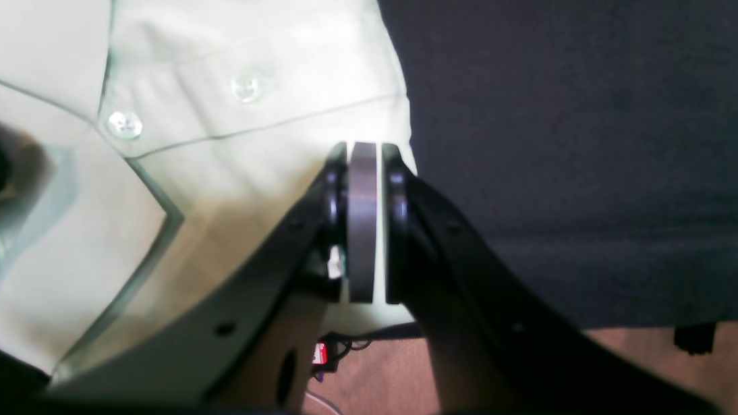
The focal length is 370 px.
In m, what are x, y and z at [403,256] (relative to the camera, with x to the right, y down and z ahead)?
(0.009, 0.012, 0.093)

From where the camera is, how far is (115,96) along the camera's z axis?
150mm

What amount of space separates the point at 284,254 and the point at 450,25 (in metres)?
0.148

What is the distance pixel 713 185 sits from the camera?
190 mm

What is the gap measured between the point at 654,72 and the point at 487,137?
88mm

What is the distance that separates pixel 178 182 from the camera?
0.519ft

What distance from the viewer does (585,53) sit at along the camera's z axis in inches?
6.95

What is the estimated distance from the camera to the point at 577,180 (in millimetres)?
188

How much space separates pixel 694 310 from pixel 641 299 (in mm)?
32

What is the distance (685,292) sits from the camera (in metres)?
0.201

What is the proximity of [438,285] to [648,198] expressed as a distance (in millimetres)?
175

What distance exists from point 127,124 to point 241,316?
0.433 ft

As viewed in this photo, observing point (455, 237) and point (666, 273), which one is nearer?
point (455, 237)

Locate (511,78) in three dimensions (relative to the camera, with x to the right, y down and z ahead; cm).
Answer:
(6.9, -6.3, 17.8)

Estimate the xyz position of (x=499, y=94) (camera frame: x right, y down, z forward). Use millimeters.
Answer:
(64, -55, 180)

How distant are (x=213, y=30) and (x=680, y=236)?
9.84 inches

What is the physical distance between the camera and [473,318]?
0.201ft

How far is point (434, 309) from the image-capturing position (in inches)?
3.17

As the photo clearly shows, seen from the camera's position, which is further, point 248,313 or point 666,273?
point 666,273

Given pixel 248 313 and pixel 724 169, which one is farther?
pixel 724 169

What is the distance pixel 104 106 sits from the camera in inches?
5.93
